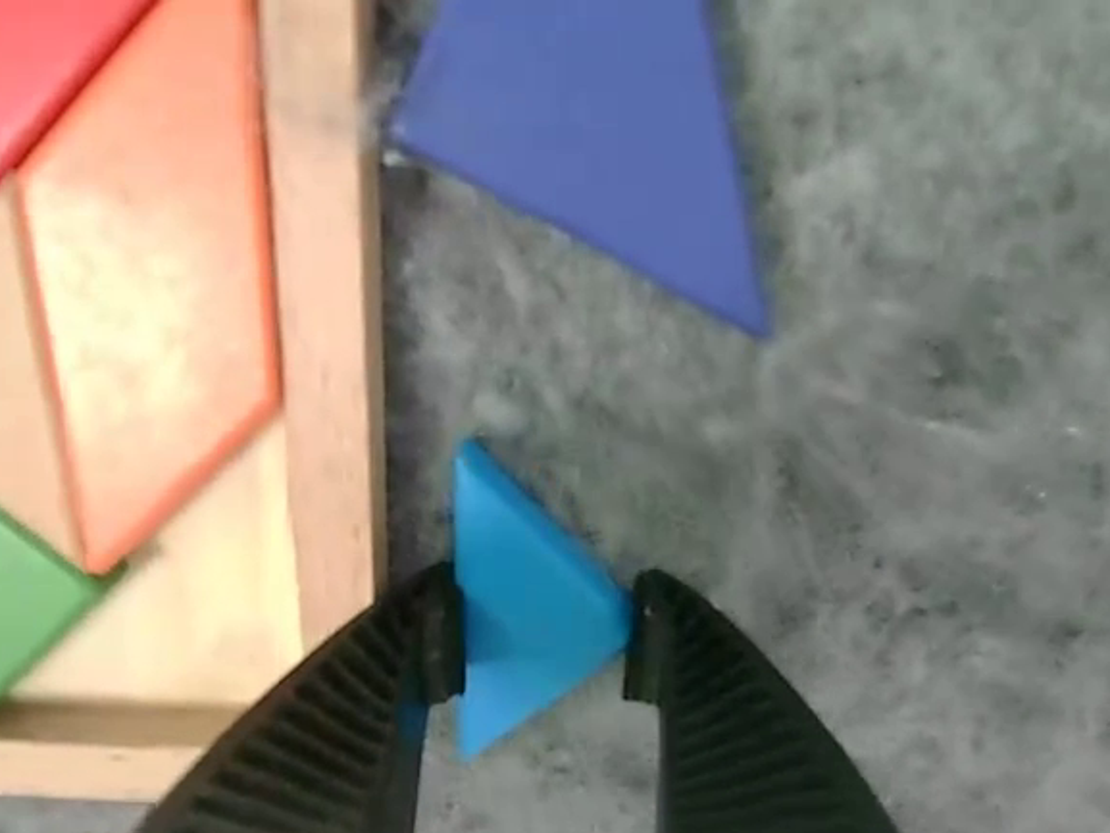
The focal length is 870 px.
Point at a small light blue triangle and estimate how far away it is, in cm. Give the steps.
Pixel: (520, 580)
Opposite edges: (465, 599), (625, 595)
Apparent size = √((625 - 465)² + (599 - 595)²) = 160 px
Physical size ≈ 2.3 cm
Depth = focal length · physical size / apparent size = 870 · 2.3 / 160 = 12.5 cm
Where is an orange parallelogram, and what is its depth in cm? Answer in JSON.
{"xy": [143, 289], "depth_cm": 10.5}
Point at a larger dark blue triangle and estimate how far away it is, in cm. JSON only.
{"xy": [585, 135], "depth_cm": 10.1}
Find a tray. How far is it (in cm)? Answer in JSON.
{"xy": [322, 289], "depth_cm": 10.3}
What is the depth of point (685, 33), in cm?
9.7
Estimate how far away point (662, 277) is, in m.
0.106
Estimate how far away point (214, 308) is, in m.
0.106
